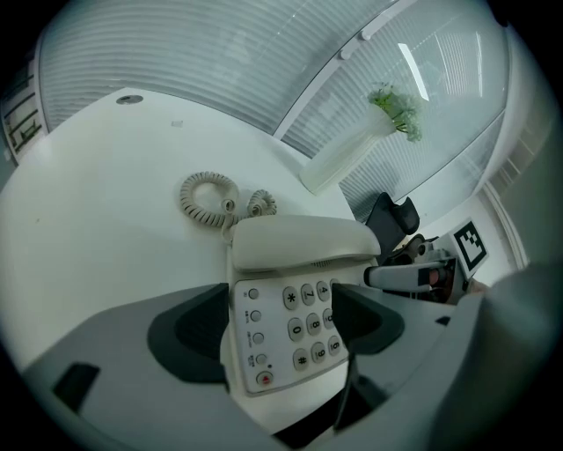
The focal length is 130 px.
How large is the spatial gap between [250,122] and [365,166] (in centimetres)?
56.5

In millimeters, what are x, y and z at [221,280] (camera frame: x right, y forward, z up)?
(-60, 118, -56)

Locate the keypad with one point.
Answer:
[303,321]

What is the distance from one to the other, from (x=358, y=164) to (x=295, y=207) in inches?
6.81

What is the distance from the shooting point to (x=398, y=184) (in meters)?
0.711

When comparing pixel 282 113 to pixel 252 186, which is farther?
pixel 282 113

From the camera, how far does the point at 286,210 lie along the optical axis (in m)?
0.224

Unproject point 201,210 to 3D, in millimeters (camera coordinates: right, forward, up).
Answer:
(-86, 129, 14)

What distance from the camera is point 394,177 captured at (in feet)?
2.136

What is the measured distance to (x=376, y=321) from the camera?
42mm

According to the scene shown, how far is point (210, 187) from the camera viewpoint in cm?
15.9

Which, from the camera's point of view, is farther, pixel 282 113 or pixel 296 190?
pixel 282 113

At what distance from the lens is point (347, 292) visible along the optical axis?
6.8 centimetres

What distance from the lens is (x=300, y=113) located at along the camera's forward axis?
355mm

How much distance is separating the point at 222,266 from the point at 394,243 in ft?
3.661

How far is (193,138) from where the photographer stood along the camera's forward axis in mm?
181

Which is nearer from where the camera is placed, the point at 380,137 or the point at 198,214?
the point at 198,214

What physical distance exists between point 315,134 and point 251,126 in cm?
23.8
